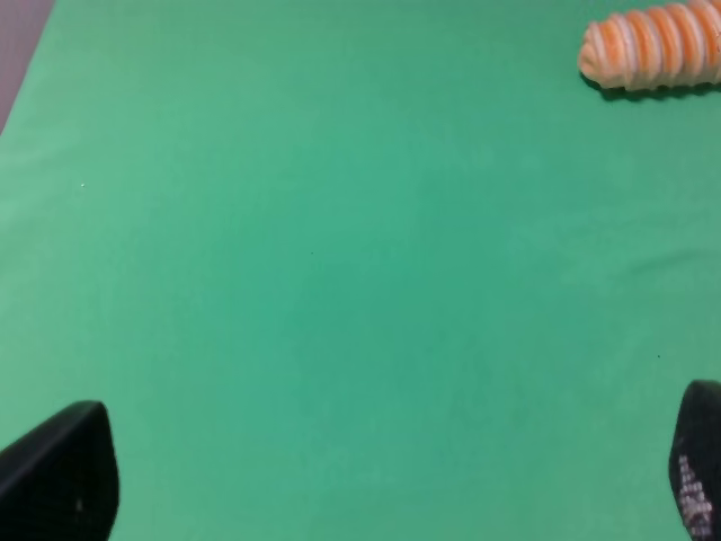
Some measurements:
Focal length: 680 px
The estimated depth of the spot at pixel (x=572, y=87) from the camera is 19.0in.
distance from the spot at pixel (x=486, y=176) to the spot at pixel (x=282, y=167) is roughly 5.2in
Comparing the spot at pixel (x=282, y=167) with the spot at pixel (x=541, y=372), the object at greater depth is the spot at pixel (x=282, y=167).
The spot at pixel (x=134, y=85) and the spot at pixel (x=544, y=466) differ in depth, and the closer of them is the spot at pixel (x=544, y=466).
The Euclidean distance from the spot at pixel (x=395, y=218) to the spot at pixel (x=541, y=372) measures 5.0in.
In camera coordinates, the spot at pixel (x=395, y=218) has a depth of 16.7in.
